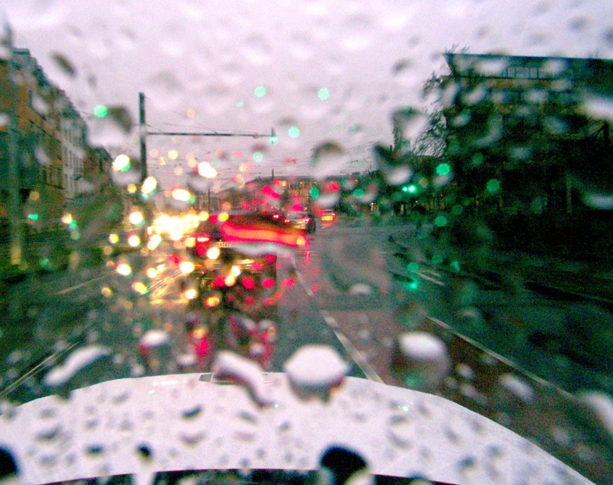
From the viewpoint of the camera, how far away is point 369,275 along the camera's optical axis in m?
10.5

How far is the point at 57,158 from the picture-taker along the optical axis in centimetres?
4488

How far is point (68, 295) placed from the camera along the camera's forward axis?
23.8 feet

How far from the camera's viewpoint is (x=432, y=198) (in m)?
21.9

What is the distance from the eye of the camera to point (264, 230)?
25.5ft

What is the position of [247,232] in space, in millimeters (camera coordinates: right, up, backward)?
(-1113, 179, -7681)

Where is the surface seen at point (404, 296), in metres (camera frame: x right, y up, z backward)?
(1.70, -0.94, -8.19)

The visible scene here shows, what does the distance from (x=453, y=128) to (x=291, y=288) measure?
70.5 feet

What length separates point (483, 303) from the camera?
7.67 m

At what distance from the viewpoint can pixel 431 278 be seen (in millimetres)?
10392

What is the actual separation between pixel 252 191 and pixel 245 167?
457mm

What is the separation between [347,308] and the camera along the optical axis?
688 centimetres

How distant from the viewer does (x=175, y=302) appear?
739cm

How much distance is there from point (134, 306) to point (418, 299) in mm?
4827

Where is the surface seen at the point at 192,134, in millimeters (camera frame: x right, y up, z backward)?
(-6334, 5930, -22407)

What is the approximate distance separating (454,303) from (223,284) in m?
3.92

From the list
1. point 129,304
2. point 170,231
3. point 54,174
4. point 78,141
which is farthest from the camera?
point 78,141

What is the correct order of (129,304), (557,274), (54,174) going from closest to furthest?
(129,304) → (557,274) → (54,174)

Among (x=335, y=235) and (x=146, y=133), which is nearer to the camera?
(x=146, y=133)

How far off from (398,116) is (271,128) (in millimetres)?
7200

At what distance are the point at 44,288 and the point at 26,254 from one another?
5918 millimetres

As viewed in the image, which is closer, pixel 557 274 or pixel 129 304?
pixel 129 304
